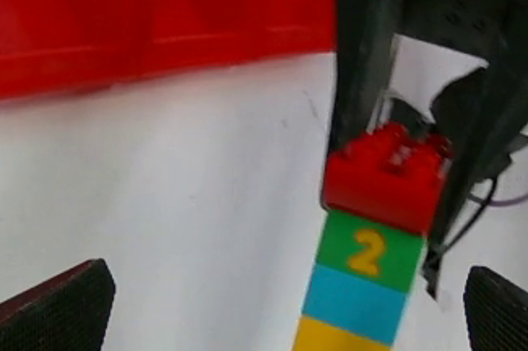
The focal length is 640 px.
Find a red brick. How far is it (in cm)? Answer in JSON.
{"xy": [385, 177], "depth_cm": 18.4}
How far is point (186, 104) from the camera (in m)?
0.530
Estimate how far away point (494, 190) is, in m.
0.699
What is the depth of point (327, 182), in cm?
18.8
